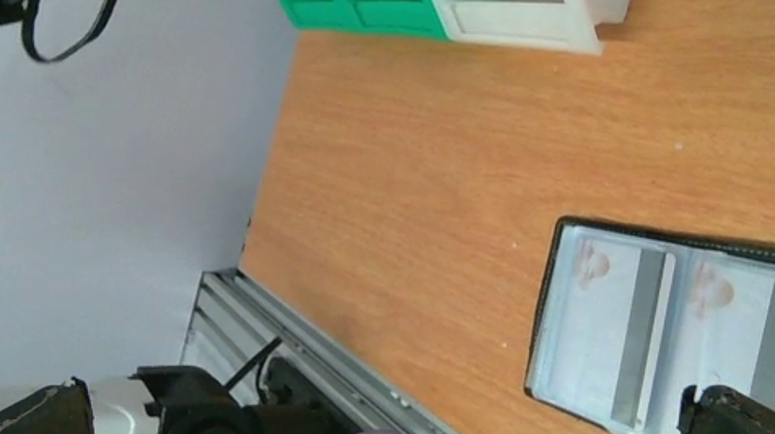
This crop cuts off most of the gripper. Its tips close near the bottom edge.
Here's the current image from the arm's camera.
Should the TCP slide left or right to align with the card holder at (630, 377)?
right
What's the depth of the card holder at (630, 377) in this frame?
about 308 millimeters
